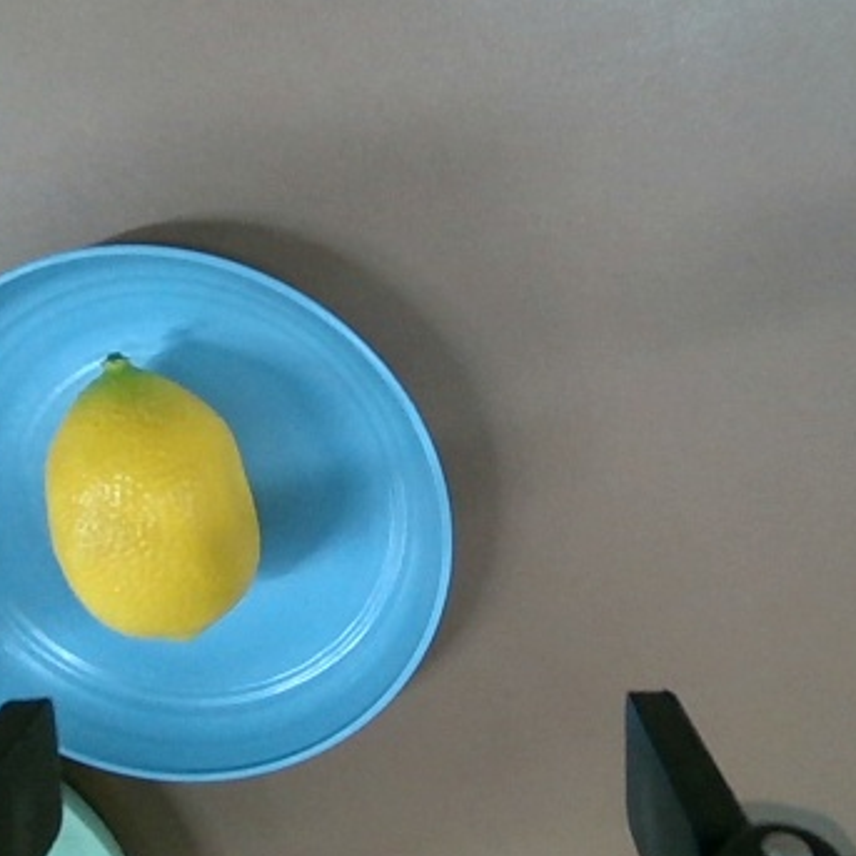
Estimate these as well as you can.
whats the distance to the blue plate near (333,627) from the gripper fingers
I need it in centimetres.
18.5 cm

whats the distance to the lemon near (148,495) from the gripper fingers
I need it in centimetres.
13.3 cm

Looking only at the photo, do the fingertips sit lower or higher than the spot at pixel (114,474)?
lower

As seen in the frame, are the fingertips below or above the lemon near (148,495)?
below

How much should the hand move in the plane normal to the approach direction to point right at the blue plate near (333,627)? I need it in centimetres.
1.4 cm left and 5.8 cm down

